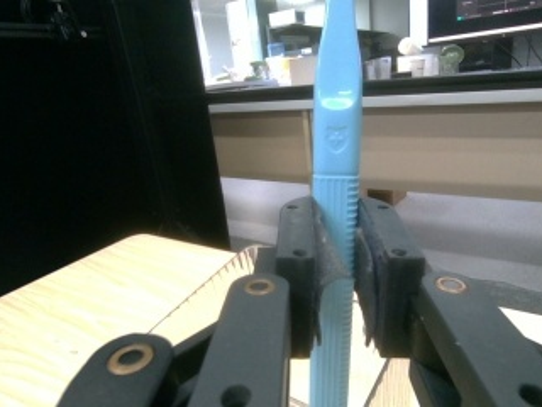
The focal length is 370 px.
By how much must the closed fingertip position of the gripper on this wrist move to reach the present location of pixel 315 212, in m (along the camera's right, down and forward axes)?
(-0.007, -0.004, -0.022)

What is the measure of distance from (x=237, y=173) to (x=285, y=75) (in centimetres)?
54.1

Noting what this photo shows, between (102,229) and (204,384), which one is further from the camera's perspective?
(102,229)

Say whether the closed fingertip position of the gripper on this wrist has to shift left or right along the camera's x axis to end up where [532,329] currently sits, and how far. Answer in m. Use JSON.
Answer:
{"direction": "right", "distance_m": 0.192}

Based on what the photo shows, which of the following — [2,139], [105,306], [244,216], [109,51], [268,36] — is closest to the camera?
[105,306]

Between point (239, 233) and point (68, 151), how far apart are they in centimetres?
108.3

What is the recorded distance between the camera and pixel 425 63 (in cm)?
158.7

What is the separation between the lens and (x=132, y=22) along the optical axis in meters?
1.266

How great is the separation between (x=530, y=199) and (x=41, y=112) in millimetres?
1657

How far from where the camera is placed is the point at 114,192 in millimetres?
1380

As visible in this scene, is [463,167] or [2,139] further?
[463,167]

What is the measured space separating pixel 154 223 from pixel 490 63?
6.008ft

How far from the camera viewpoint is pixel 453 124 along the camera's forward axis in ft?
4.242

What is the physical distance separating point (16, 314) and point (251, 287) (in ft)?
1.505

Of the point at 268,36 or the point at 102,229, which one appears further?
the point at 268,36

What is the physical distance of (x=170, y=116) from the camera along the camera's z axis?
4.780ft

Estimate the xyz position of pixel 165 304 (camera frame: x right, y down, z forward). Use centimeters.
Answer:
(-11.2, 10.7, 40.2)

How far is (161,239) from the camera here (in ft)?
1.865

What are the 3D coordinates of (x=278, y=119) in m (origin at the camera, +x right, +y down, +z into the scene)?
(0.037, -0.373, 1.643)

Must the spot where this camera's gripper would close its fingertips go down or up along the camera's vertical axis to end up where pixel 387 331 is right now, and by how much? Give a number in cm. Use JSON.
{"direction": "down", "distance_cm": 2.0}

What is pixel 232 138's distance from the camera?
1826mm

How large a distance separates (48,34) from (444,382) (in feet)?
4.624

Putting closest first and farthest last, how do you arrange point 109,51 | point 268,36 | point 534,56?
point 109,51 < point 534,56 < point 268,36

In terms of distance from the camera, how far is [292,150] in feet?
5.461

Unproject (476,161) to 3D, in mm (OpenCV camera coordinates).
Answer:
(761, -154, 1299)

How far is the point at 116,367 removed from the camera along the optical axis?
0.186 ft

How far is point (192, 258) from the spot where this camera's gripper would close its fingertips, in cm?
41.1
